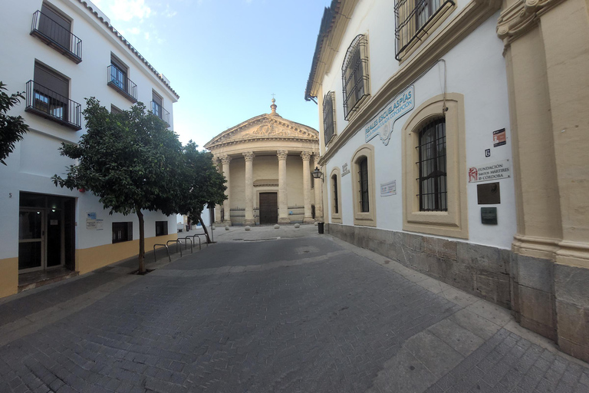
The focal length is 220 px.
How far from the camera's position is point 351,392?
2.02 meters

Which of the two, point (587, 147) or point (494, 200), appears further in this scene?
point (494, 200)

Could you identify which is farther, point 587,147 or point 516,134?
point 516,134

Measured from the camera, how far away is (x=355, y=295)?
390 centimetres

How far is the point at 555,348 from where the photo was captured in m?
2.21

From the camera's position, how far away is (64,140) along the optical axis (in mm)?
6949

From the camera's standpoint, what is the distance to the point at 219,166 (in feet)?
94.2

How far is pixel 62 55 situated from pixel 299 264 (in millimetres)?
10022

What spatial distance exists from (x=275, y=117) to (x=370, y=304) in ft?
89.5

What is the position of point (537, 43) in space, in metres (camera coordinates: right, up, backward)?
(2.85, 1.79, -2.62)

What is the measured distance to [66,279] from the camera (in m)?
6.68

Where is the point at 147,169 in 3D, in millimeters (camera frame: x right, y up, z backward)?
(-3975, 737, -6055)

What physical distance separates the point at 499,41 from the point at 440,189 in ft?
7.78

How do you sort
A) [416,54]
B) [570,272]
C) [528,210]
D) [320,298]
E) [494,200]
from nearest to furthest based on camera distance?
1. [570,272]
2. [528,210]
3. [494,200]
4. [320,298]
5. [416,54]

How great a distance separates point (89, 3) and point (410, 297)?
1393 centimetres

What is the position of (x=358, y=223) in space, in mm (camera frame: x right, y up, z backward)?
(2268, -964, -7922)

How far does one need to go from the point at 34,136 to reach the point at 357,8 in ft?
35.0

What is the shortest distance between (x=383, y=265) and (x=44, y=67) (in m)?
11.1

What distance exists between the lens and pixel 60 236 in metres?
7.46

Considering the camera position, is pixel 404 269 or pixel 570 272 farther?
pixel 404 269

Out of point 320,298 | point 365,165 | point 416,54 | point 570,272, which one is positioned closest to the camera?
point 570,272

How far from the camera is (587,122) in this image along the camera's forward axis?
2.18m

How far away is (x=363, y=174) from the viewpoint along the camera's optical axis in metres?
8.09
